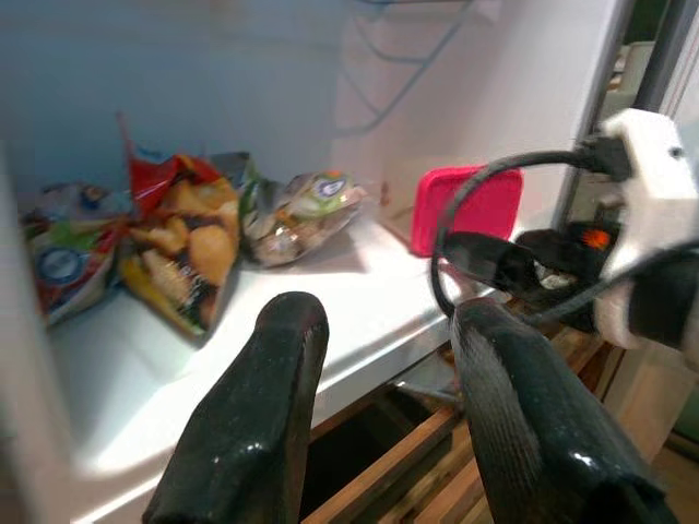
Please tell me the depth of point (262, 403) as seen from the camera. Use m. Approx. 0.062 metres
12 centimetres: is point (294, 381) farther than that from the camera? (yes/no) No
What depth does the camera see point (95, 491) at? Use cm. Approx. 13.8 centimetres
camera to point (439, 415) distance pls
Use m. Approx. 0.231 metres
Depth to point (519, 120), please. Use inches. Approx. 14.2 inches
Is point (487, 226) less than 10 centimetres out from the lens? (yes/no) No
